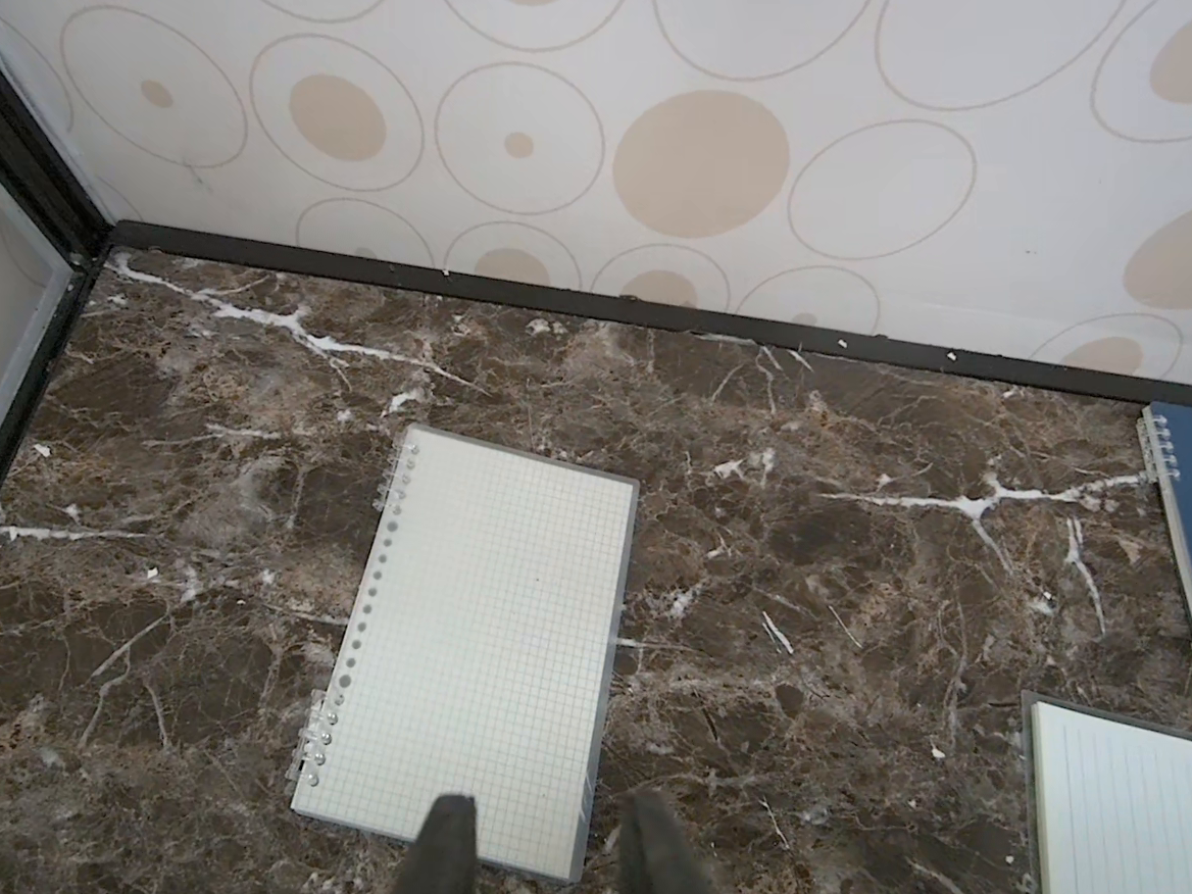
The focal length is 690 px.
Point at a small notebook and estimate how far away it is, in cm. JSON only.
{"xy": [476, 651], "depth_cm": 38.8}
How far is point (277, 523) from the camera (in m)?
0.416
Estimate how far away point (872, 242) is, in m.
0.454
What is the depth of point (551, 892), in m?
0.349
